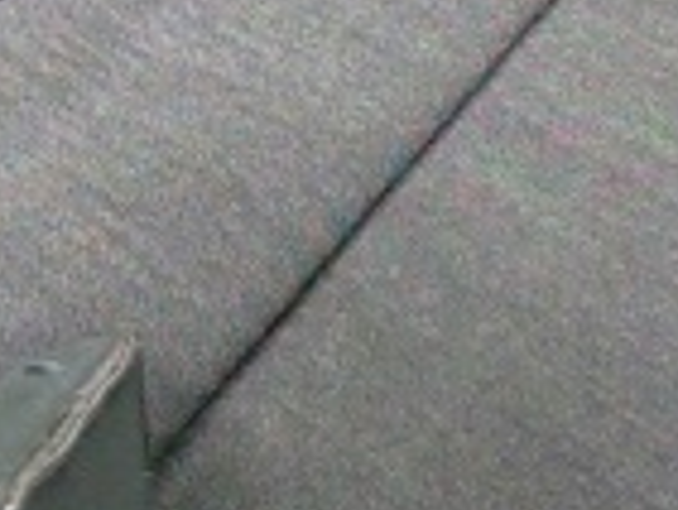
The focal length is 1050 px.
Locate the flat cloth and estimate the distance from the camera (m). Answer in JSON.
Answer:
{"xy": [536, 353], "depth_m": 0.124}

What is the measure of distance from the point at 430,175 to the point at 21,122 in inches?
2.26

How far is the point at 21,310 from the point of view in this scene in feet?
0.412

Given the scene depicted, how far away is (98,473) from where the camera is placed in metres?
0.080

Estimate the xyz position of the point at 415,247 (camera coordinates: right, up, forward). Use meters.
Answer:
(0.010, 0.001, 0.135)

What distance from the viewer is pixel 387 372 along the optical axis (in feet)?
0.407

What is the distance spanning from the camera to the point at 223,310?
12.7 cm

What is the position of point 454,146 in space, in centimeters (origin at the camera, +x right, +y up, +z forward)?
(1.6, 1.5, 14.5)

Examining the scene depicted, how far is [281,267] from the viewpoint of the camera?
134mm

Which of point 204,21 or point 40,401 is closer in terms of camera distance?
point 40,401

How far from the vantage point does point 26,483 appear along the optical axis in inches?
2.91

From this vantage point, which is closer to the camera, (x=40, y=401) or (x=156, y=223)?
(x=40, y=401)

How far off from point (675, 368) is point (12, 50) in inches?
4.11

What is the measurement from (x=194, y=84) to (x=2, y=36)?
3.1cm

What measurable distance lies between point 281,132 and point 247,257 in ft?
0.070

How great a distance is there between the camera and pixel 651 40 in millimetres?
155

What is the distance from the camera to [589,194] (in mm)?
138

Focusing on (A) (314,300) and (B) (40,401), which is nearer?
(B) (40,401)
